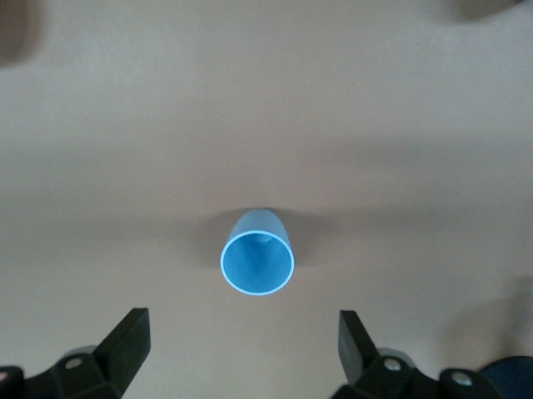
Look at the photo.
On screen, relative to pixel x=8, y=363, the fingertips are higher.
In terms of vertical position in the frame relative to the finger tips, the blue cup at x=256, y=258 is further up.
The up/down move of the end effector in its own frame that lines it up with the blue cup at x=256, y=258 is 0.043 m down.
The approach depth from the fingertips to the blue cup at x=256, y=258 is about 0.248 m.
